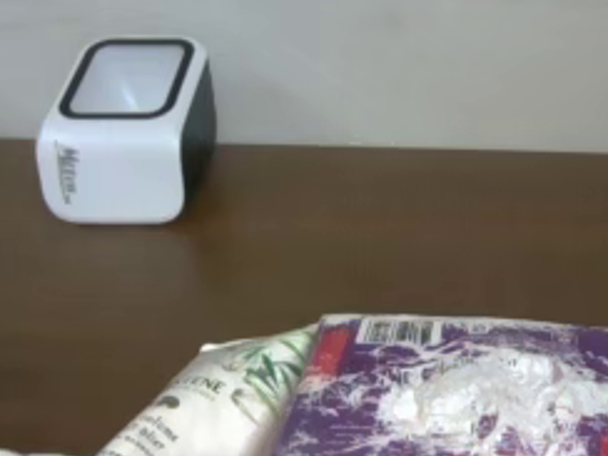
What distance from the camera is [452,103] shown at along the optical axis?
0.61 m

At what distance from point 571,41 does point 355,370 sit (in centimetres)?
36.7

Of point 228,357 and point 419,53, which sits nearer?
point 228,357

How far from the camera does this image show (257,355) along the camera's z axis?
13.94 inches

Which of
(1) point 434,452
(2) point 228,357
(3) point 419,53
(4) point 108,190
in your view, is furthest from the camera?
(3) point 419,53

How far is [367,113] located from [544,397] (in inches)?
15.44

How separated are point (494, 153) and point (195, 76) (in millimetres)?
227

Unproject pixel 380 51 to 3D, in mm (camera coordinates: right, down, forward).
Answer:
(58, -131, 603)

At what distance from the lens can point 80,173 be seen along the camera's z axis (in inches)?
21.37

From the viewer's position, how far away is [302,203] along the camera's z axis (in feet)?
1.85

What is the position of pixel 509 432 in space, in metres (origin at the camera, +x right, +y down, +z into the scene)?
(0.068, 0.068, 0.259)

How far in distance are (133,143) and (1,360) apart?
156mm

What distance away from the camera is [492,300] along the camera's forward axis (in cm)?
43.8

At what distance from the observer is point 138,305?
47.0 centimetres

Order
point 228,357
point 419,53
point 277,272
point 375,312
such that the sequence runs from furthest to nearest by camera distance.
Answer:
1. point 419,53
2. point 277,272
3. point 375,312
4. point 228,357

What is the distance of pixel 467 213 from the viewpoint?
53.2 cm

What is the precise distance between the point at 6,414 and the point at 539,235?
308 mm

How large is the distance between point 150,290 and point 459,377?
240 millimetres

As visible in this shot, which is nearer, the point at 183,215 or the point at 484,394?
the point at 484,394

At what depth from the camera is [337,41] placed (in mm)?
608

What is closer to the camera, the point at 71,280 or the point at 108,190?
the point at 71,280

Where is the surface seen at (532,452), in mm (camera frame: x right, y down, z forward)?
(73, 73, 252)

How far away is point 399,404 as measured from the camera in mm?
279
